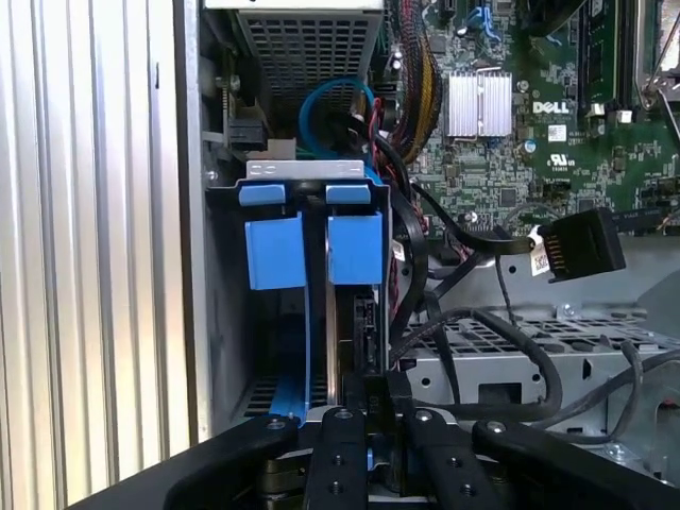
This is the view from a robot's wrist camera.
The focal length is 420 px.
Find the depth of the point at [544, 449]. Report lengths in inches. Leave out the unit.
4
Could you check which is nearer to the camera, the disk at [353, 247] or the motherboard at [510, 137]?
disk
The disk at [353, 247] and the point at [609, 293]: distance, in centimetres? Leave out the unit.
26
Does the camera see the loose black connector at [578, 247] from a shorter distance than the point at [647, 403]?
yes
